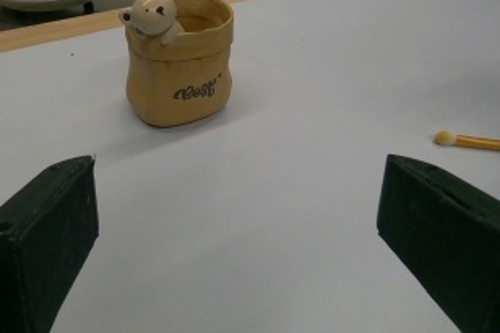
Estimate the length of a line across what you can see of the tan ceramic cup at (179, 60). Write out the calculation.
Actual size ~ 7.1 cm
Opposite edges: (130, 60), (228, 60)
Size in pixels = 228 - 130 = 98 px
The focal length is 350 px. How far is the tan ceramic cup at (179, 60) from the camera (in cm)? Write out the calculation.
Distance from the camera = focal length * actual size / size in pixels = 350 * 7.1 / 98 = 25.4 cm
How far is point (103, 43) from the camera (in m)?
0.38
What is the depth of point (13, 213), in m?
0.07
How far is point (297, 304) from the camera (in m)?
0.18
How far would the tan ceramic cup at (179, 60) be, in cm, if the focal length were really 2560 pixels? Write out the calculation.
Distance from the camera = focal length * actual size / size in pixels = 2560 * 7.1 / 98 = 185.5 cm
